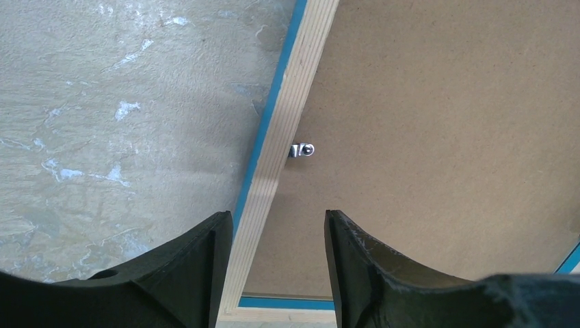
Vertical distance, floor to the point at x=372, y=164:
0.0in.
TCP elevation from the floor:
1.4in.
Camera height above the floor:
6.2in.
